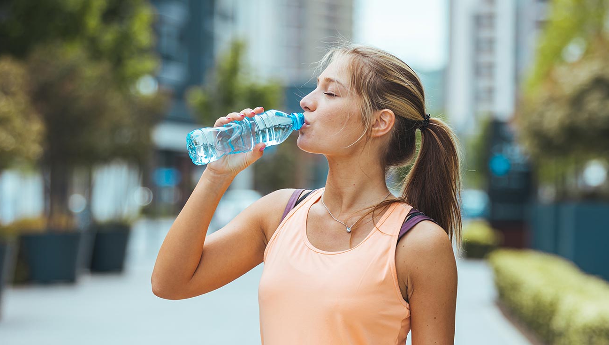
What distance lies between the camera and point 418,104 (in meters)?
2.31

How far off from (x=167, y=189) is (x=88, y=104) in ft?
130

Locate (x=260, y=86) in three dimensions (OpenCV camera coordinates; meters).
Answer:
(-1.95, -3.79, 36.01)

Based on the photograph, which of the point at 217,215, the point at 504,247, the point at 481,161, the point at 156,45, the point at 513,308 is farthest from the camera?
the point at 481,161

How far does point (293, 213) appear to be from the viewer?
231 centimetres

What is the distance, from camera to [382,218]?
2.18 metres

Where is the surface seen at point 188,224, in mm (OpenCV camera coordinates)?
(-319, 144, 2253)

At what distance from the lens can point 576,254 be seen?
14052 millimetres

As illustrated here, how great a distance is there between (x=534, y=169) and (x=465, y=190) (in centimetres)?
2043

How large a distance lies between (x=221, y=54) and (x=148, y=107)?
18.1 meters

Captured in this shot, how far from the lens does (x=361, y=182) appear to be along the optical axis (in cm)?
232

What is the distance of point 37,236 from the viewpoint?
13.9 metres

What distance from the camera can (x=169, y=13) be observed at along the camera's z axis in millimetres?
48385

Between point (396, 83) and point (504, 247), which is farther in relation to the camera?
point (504, 247)

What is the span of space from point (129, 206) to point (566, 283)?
19148 mm

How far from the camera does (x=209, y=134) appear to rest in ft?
7.72

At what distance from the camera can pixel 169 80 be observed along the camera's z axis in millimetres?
49414

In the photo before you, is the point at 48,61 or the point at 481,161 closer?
the point at 48,61

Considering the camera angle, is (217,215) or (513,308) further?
(217,215)

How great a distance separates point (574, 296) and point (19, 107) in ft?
26.1

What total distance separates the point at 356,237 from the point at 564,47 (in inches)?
1090

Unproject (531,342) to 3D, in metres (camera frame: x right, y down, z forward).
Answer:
(2.52, 1.90, 9.14)

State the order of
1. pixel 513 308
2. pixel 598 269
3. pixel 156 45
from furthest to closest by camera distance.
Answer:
pixel 156 45 > pixel 598 269 > pixel 513 308
